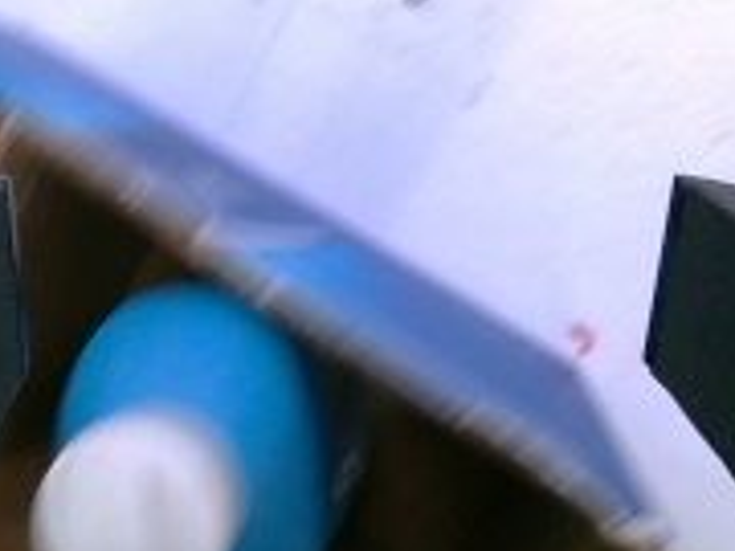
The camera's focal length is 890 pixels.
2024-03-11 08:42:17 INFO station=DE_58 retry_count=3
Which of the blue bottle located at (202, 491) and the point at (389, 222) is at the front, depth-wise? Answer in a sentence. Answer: The closer one is the blue bottle located at (202, 491).
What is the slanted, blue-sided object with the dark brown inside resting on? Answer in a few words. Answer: A white surface
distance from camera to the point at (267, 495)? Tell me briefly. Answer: Close to 167 mm.
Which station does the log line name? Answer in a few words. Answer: DE_58
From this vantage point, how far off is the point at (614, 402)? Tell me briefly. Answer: Estimated at 327 mm.
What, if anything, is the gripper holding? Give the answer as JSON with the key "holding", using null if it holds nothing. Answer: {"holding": null}
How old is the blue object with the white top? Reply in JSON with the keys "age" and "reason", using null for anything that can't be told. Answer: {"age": null, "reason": "The photo can't show how old it is."}
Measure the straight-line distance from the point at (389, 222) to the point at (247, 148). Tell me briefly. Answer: Around 60 mm, point to point.
